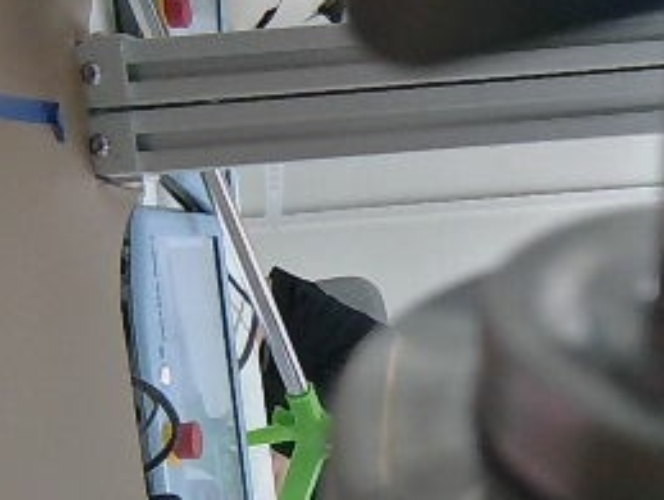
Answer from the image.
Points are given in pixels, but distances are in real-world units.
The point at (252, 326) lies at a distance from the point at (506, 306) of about 44.2 inches.
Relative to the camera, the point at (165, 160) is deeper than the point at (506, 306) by 17.4 inches.
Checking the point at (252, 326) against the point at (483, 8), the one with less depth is the point at (483, 8).
